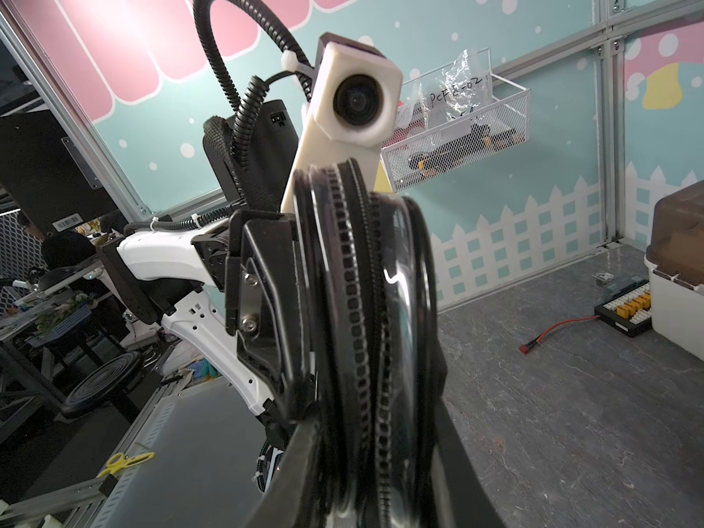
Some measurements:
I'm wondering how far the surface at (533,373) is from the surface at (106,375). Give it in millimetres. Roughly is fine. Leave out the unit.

1755

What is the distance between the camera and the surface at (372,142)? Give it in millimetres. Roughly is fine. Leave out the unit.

134

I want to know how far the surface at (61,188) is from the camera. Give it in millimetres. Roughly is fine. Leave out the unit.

687

